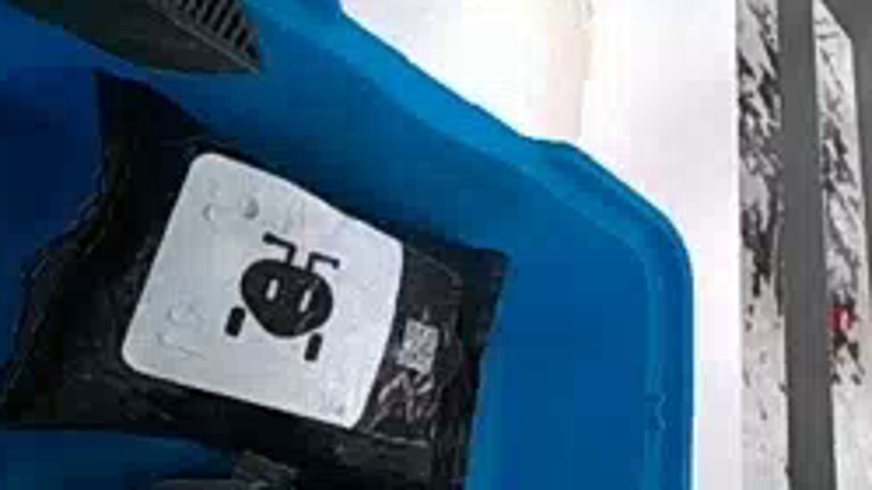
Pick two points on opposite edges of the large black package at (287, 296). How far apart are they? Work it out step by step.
Physical span ≈ 12.3 cm
Opposite edges: (43, 250), (487, 334)
Apparent span = √((487 - 43)² + (334 - 250)²) = 452 px
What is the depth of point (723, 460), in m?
0.423
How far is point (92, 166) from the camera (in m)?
0.199
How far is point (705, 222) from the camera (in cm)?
46.0
